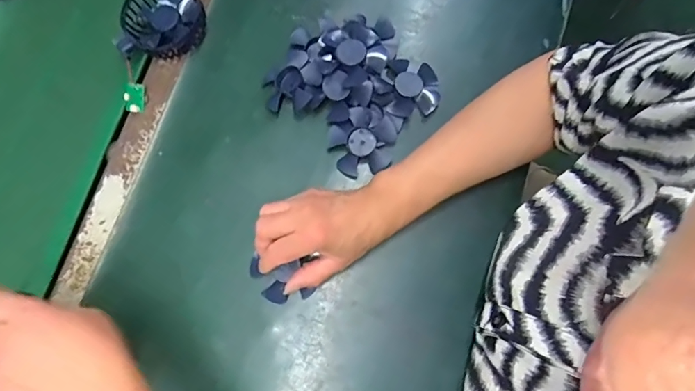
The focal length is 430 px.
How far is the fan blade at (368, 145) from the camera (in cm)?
47.3
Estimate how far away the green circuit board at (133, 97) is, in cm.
48.7
